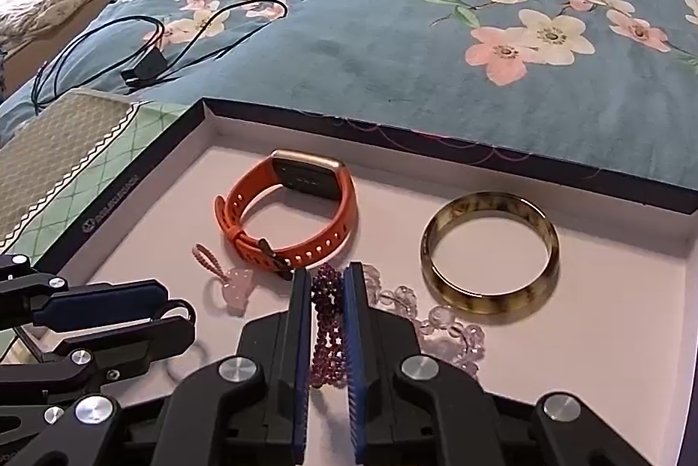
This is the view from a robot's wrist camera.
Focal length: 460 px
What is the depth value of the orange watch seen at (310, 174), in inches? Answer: 9.1 in
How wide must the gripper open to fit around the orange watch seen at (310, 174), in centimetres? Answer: 6.5 cm
